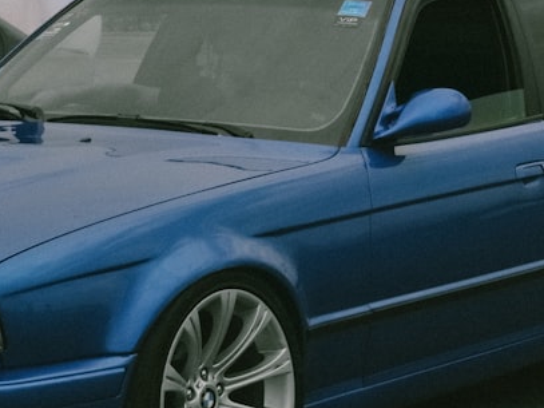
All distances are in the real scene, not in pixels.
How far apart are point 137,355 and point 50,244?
12.6 inches

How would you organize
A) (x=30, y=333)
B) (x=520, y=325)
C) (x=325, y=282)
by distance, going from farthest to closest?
(x=520, y=325) > (x=325, y=282) > (x=30, y=333)

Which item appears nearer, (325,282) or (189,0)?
(325,282)

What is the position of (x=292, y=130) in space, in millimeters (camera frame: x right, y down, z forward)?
(55, -202, 4700)

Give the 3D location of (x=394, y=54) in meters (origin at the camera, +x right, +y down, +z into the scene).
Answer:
(0.35, -0.43, 4.92)

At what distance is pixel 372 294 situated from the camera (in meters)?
4.59

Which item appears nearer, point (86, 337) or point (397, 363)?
point (86, 337)

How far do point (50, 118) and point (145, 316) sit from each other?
1.35 m

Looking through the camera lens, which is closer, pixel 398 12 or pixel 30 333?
pixel 30 333

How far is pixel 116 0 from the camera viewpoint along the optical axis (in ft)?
18.3

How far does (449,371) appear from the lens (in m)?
4.99

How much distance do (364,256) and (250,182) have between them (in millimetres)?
432

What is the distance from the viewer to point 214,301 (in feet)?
13.4

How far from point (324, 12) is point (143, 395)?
63.6 inches

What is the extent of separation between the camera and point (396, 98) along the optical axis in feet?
16.2

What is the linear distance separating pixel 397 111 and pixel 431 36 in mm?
476

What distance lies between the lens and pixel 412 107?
4684mm

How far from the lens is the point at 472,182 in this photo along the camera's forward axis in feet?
16.3

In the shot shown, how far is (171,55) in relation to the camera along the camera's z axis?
5.11m

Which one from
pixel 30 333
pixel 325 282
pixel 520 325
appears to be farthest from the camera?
pixel 520 325

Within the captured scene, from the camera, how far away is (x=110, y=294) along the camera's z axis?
12.5 ft

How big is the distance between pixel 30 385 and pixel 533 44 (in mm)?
2488

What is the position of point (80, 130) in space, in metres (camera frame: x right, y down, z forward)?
(-0.54, -0.21, 4.82)
